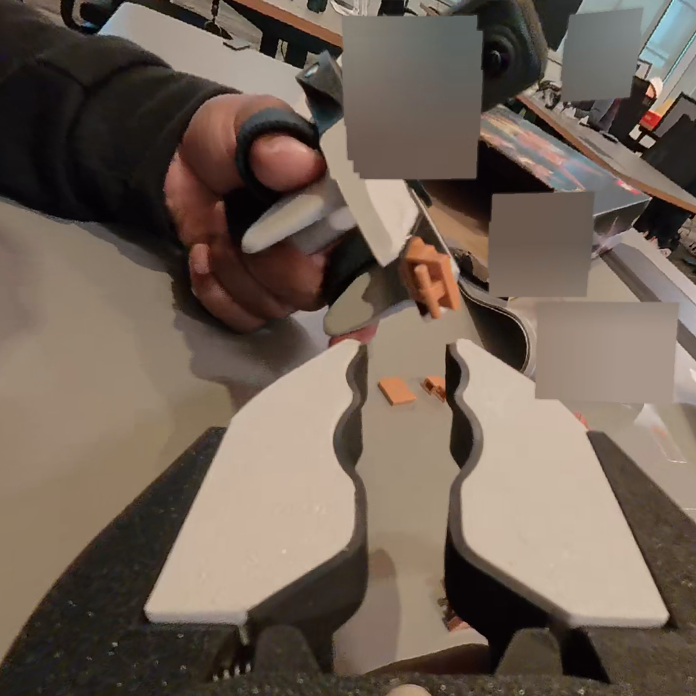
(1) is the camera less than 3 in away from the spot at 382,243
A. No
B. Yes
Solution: A.
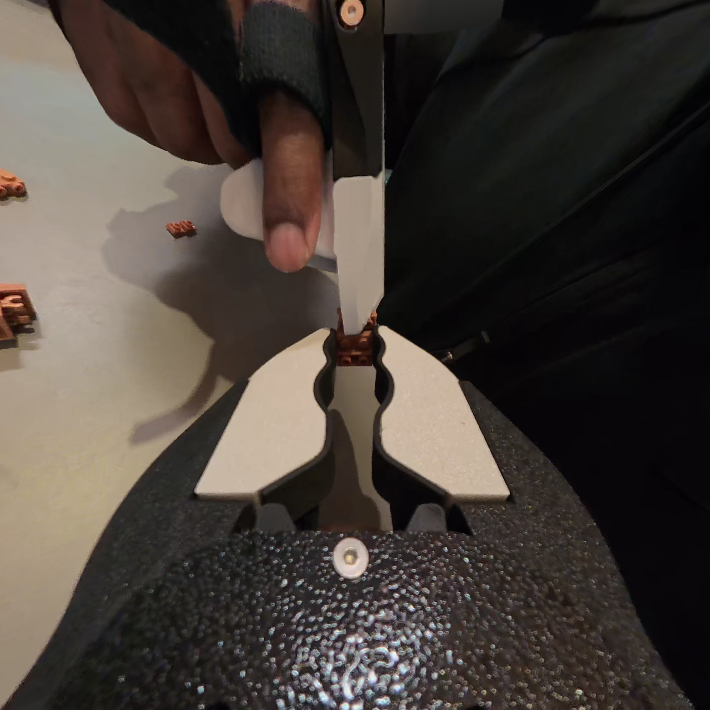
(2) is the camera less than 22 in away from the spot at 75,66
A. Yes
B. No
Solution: A.
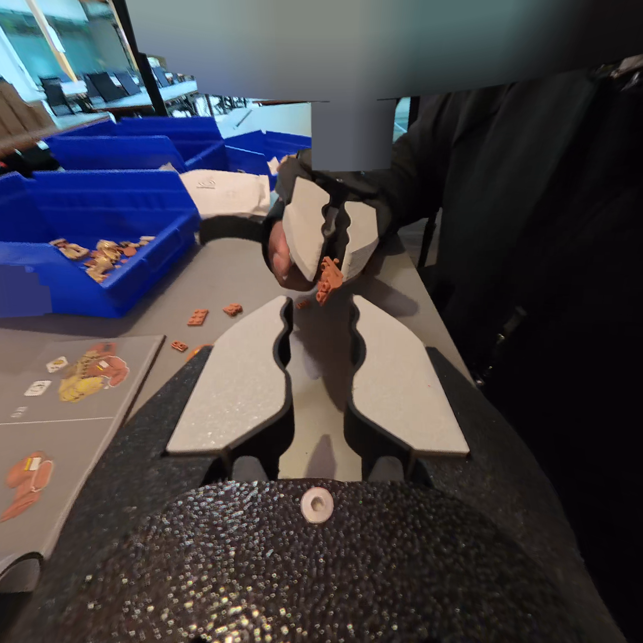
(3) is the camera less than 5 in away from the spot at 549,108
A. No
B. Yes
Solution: A.
